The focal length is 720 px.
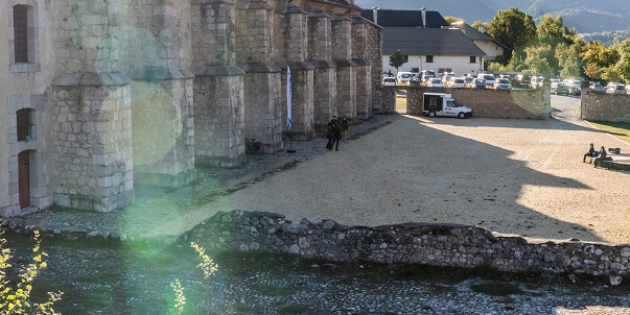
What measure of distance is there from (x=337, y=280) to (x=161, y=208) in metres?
9.14

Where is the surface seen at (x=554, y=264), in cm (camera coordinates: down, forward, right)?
(260, 1831, 596)

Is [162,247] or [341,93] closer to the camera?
[162,247]

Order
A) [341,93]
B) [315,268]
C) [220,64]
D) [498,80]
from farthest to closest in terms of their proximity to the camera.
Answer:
[498,80] → [341,93] → [220,64] → [315,268]

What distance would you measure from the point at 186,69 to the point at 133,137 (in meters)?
3.72

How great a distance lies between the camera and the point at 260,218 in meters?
20.2

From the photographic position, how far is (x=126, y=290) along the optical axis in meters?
17.0

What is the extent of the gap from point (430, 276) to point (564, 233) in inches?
234

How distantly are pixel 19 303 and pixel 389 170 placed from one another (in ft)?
85.2

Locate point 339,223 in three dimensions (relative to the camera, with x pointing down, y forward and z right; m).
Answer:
(1.85, 21.12, 0.69)

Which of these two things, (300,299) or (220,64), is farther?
(220,64)

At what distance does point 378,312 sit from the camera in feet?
51.5

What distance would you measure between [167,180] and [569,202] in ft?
49.2

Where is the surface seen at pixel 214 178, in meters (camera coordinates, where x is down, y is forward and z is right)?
(0.80, 30.06, -4.15)

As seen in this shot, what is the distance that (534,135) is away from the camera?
154 feet

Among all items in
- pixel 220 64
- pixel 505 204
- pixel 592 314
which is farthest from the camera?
pixel 220 64

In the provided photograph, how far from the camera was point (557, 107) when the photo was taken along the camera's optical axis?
66.6 metres

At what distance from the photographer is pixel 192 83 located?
29.2 meters

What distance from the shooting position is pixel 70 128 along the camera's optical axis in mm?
24003

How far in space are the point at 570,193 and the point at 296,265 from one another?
45.8 ft

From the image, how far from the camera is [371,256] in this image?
19237mm

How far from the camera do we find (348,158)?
36.2 metres

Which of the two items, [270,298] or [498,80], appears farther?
[498,80]
